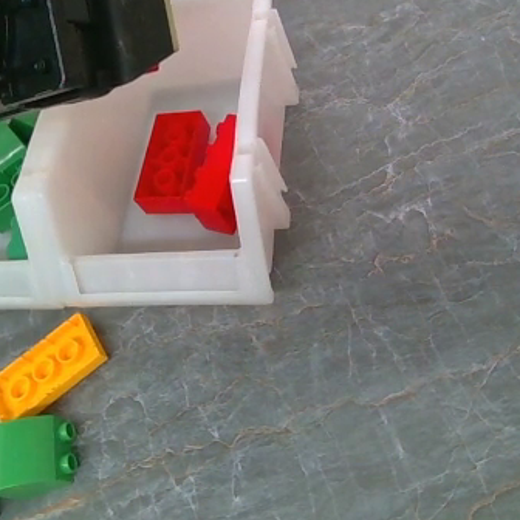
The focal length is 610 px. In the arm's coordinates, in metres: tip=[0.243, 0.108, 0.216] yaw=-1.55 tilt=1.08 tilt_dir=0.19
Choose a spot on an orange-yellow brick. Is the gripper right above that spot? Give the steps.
Orange-yellow brick: at (68, 355)
Spot straight below the gripper: (428, 516)
Error right in the picture ≈ -0.182 m
Error up in the picture ≈ 0.082 m
Picture right, in the arm's axes = (cos(yaw), sin(yaw)) = (cos(-1.55), sin(-1.55)) = (0.021, -1.000)
Picture up, in the arm's axes = (-sin(yaw), cos(yaw)) = (1.000, 0.021)
Move = error right × picture right + error up × picture up = -0.182 × (0.021, -1.000) + 0.082 × (1.000, 0.021) = (0.078, 0.184) m
Goal = tip + move = (0.243, 0.108) + (0.078, 0.184) = (0.321, 0.292) m
Length of the move = √(0.078² + 0.184²) = 0.200 m
Lined up (within 0.02 m)? 0.200 ≥ 0.02, so no
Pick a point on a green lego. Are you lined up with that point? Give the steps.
Green lego: at (30, 460)
Spot straight below the gripper: (428, 516)
Error right in the picture ≈ -0.184 m
Error up in the picture ≈ 0.027 m
Picture right, in the arm's axes = (cos(yaw), sin(yaw)) = (cos(-1.55), sin(-1.55)) = (0.021, -1.000)
Picture up, in the arm's axes = (-sin(yaw), cos(yaw)) = (1.000, 0.021)
Move = error right × picture right + error up × picture up = -0.184 × (0.021, -1.000) + 0.027 × (1.000, 0.021) = (0.023, 0.185) m
Goal = tip + move = (0.243, 0.108) + (0.023, 0.185) = (0.266, 0.293) m
Length of the move = √(0.023² + 0.185²) = 0.186 m
Lined up (within 0.02 m)? 0.186 ≥ 0.02, so no
